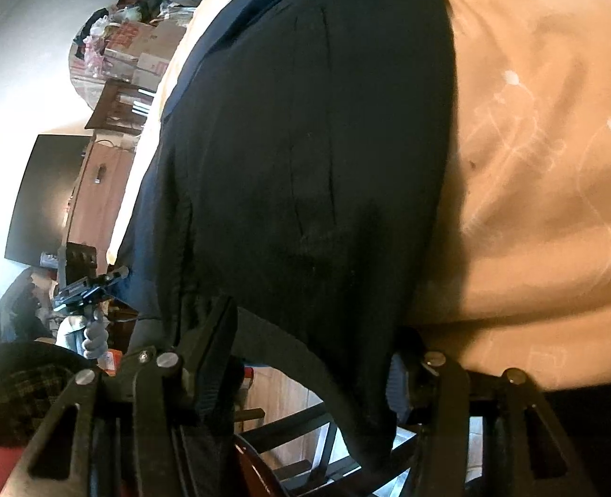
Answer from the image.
Can you tell how far the spot at (127, 18) is from the camera? Report lengths in cm. Roughly is fine. Use a full sentence.

The depth of the spot at (127, 18) is 136 cm.

Can you tell how far the spot at (372, 395) is from the camera? Report lengths in cm. Roughly is fine. Use a full sentence.

The depth of the spot at (372, 395) is 10 cm.

Can you tell how far the spot at (298, 30) is from the camera? Report lengths in cm. Roughly is fine. Use a full sentence.

The depth of the spot at (298, 30) is 13 cm.

Can you tell how far the spot at (420, 267) is from the camera? Report lengths in cm. Roughly is fine. Use a full sentence.

The depth of the spot at (420, 267) is 9 cm.

Can you tell how far the spot at (392, 89) is from the camera? Report lengths in cm. Roughly is fine. Use a full sentence.

The depth of the spot at (392, 89) is 9 cm.

Can you tell how far the spot at (49, 229) is from the camera? Report lengths in cm. Roughly is fine. Use a full sentence.

The depth of the spot at (49, 229) is 118 cm.

What's the camera's distance to the spot at (423, 14)? Report lengths in cm. Roughly is fine. Use a full sentence.

From the lens, the spot at (423, 14) is about 8 cm away.

